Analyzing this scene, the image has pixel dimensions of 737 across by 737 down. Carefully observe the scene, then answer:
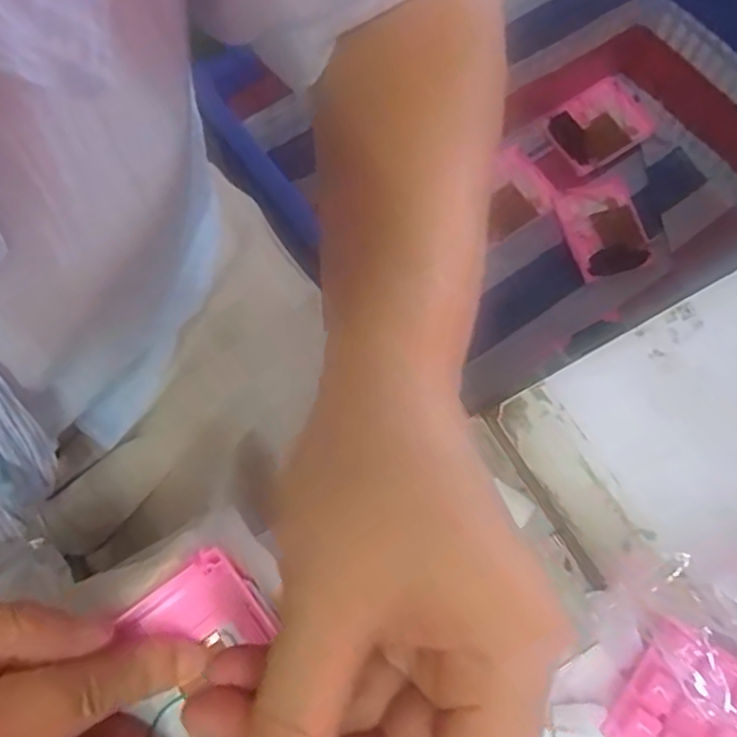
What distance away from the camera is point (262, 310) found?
0.417 meters

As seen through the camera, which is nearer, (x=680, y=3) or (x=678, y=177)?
(x=680, y=3)

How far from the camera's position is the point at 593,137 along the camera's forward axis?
1195 millimetres

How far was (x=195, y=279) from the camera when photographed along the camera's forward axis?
36.3cm

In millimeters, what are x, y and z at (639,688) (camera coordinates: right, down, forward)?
(100, 118, 249)

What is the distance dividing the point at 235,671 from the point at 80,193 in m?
0.143

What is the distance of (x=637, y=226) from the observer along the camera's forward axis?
1.125 meters

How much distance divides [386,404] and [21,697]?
120mm

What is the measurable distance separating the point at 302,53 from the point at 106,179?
0.383ft

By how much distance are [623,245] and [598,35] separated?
0.391 m

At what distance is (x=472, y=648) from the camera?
0.157 m

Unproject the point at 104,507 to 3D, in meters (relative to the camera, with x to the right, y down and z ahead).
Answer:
(-0.134, 0.071, 0.348)

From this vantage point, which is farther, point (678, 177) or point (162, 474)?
point (678, 177)

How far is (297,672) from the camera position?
0.504 ft

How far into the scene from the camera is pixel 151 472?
1.186 ft

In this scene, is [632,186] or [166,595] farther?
[632,186]

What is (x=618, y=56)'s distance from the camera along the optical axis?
1.193 meters

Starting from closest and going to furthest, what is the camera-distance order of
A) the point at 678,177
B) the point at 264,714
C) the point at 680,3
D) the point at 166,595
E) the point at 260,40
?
1. the point at 264,714
2. the point at 166,595
3. the point at 260,40
4. the point at 680,3
5. the point at 678,177

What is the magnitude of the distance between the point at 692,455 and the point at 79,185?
10.13 inches

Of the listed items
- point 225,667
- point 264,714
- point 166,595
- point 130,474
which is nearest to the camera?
point 264,714

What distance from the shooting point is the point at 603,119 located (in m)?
1.195

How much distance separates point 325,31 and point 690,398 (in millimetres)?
219

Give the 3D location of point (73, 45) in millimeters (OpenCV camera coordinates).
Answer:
(-72, -79, 169)
